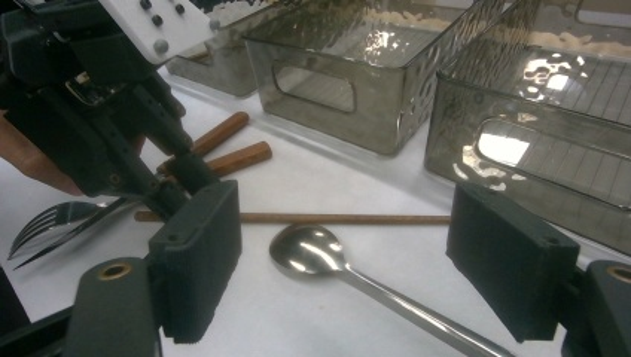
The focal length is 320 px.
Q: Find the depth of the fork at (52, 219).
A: About 23.0 centimeters
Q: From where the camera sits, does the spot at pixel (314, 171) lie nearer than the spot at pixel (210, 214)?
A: No
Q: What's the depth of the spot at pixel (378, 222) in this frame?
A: About 21.6 centimeters
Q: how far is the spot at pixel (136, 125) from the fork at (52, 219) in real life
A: About 10.1 centimeters
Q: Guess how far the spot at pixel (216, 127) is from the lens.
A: About 30.0 centimeters
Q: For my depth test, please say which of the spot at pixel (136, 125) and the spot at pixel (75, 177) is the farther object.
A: The spot at pixel (136, 125)
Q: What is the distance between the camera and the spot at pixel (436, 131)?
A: About 21.7 centimeters
